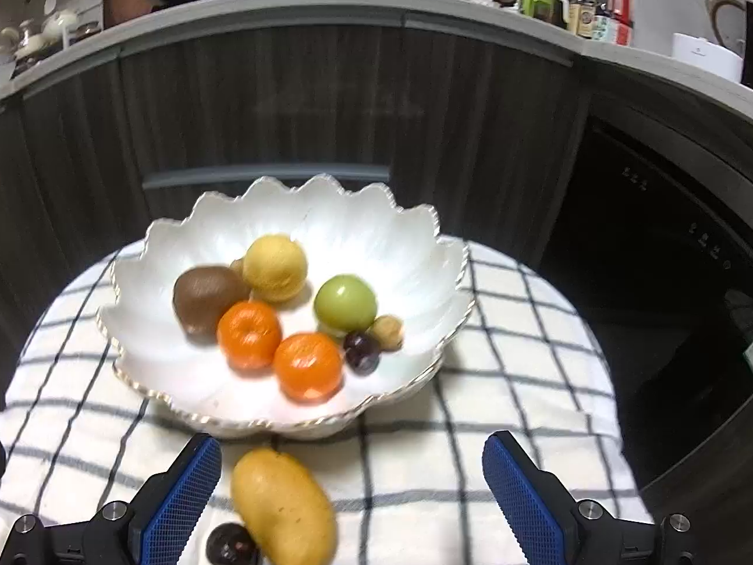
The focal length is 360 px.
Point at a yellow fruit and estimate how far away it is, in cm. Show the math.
Position in the image: (276, 267)
Endpoints: (247, 250), (302, 289)
Size in pixels = sqrt((302 - 247)^2 + (289 - 250)^2) = 67 px
Physical size: about 5.6 cm
Distance = focal length * physical size / size in pixels = 360 * 5.6 / 67 = 30.1 cm
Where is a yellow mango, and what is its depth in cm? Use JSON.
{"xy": [285, 512], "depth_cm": 16.7}
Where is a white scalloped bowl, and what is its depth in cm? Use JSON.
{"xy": [422, 260], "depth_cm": 30.2}
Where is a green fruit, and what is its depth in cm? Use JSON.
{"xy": [344, 302], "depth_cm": 25.2}
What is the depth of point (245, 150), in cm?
67.3
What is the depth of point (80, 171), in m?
0.654
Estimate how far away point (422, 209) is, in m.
0.308
